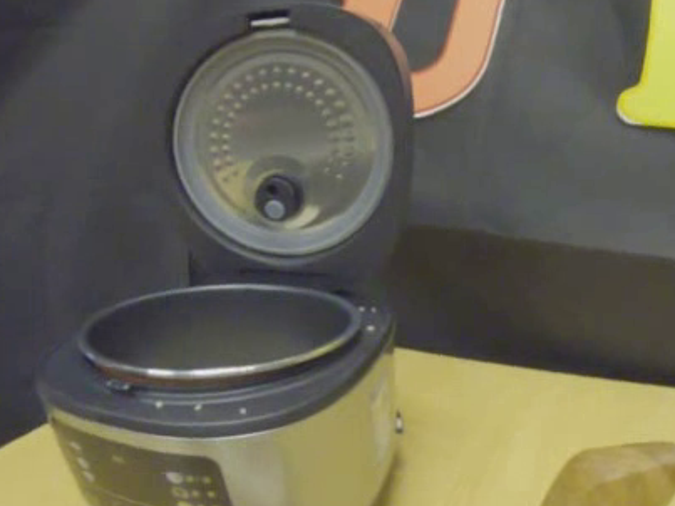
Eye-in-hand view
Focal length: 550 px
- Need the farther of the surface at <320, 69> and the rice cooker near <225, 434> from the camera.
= surface at <320, 69>
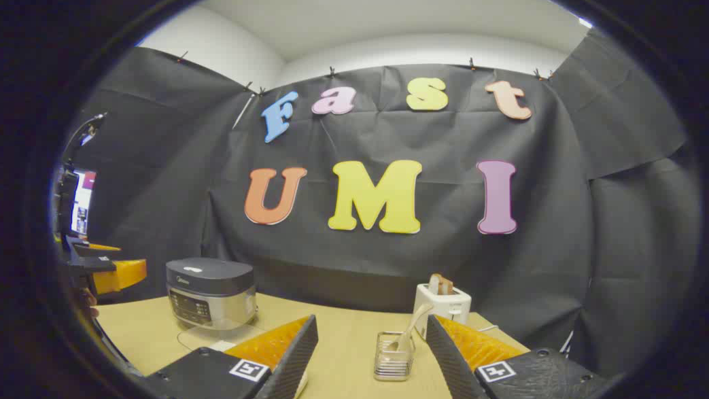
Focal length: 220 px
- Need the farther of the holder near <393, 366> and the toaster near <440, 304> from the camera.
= toaster
